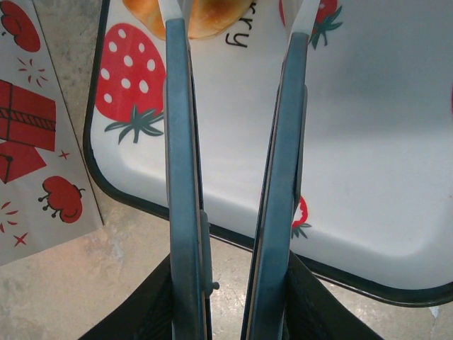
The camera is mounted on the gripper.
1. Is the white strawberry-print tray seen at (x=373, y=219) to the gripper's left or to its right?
right
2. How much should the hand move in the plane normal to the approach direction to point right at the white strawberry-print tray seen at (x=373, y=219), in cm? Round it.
8 cm right / 3 cm down
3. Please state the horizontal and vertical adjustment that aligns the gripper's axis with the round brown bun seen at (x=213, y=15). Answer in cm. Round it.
1 cm left / 8 cm up
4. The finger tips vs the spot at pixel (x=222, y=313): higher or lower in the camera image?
higher
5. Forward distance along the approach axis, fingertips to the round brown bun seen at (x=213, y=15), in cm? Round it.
12 cm
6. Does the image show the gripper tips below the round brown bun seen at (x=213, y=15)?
yes
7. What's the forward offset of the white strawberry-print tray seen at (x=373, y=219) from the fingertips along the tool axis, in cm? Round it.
6 cm
